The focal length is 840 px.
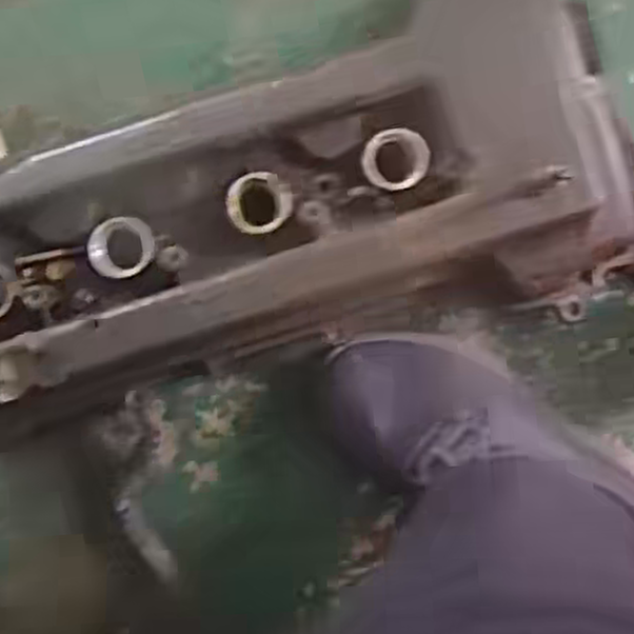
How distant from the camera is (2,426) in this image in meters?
0.584

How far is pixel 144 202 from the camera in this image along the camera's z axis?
52.2 cm

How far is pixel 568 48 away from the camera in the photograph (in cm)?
53.2

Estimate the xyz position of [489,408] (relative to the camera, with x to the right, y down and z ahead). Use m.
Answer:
(0.108, 0.058, 0.537)

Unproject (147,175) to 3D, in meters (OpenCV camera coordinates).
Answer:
(-0.104, -0.087, 0.517)

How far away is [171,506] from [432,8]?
1.205ft

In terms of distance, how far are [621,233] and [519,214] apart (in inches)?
3.65

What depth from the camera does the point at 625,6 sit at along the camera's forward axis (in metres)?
0.576

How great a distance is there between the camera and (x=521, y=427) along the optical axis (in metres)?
0.530

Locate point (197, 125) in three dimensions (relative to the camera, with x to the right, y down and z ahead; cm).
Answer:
(-7.6, -12.0, 53.0)

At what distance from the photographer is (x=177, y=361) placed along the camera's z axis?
0.530m

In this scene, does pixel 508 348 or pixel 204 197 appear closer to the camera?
pixel 204 197

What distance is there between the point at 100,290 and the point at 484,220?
0.771 ft

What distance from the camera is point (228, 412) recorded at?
1.955ft

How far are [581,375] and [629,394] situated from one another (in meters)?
0.036

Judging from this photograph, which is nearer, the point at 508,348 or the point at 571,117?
the point at 571,117

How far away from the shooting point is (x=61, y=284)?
505mm

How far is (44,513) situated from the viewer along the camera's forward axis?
61.4 centimetres

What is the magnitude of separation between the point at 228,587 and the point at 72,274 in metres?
0.253

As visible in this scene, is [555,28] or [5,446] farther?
[5,446]

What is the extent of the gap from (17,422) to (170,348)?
0.151 m
